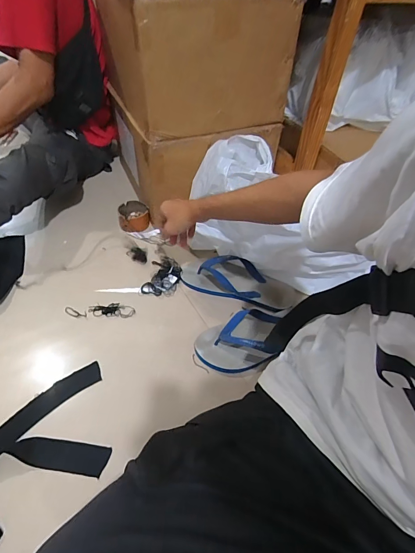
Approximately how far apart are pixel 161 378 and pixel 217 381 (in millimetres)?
106

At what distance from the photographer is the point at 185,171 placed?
0.81 meters

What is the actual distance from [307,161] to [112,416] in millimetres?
711

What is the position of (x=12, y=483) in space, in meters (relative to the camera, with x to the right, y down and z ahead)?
(-0.294, 0.312, 0.501)

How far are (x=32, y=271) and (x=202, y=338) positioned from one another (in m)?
0.45

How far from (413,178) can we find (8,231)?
3.030ft

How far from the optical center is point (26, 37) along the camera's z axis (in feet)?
2.48

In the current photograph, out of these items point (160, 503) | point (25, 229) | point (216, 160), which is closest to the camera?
point (160, 503)

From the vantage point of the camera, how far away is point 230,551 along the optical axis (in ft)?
1.01

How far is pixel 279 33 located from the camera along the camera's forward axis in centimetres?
69.0

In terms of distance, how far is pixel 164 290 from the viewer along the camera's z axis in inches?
30.51

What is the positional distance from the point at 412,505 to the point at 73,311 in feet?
2.13

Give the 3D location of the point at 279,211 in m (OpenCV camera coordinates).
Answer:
(0.114, -0.104, 0.531)

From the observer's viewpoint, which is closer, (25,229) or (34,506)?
(34,506)

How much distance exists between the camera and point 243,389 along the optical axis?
62.7cm

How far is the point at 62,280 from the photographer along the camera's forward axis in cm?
78.5

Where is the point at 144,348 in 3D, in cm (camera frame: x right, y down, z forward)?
(-12.6, 14.6, 67.3)

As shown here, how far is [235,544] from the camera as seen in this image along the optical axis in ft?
1.03

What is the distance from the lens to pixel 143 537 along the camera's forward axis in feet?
0.93

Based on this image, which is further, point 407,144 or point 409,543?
point 409,543

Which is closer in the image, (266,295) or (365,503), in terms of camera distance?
(365,503)

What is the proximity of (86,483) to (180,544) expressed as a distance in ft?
0.93

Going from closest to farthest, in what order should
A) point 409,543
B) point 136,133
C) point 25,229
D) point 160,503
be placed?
point 160,503
point 409,543
point 136,133
point 25,229
